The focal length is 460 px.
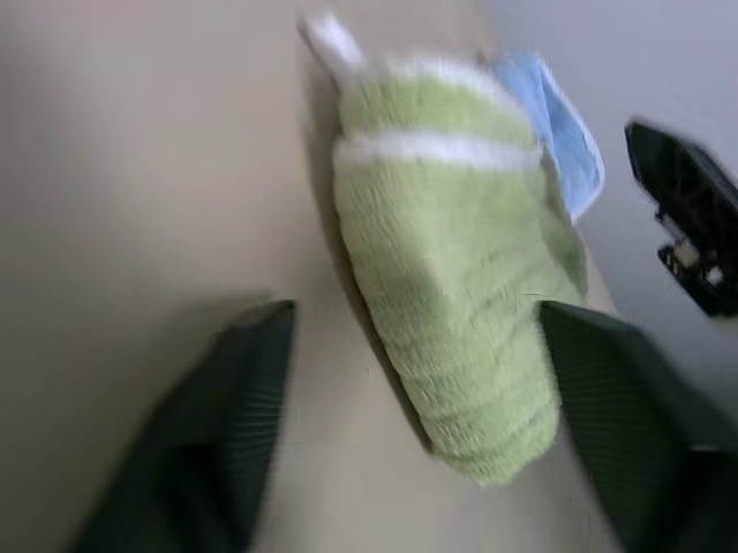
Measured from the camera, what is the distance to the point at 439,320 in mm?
137

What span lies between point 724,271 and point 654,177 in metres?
0.059

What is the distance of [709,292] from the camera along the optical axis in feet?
0.749

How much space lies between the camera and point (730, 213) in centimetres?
20.7

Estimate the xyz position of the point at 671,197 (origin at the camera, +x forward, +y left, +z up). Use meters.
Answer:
(0.217, -0.146, 0.039)

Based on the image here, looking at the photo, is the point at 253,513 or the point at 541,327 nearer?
the point at 253,513

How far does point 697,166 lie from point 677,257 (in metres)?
0.049

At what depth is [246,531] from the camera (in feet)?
0.237

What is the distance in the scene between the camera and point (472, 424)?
14.4 cm

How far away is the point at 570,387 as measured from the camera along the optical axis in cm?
9.0

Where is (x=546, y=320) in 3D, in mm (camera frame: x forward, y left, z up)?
(101, -39, -9)

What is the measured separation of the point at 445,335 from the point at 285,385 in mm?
62

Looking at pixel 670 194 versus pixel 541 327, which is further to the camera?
pixel 670 194

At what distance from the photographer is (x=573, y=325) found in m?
0.088

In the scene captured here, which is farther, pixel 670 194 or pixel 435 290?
pixel 670 194

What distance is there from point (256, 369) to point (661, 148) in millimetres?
221

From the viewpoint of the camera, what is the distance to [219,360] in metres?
0.072
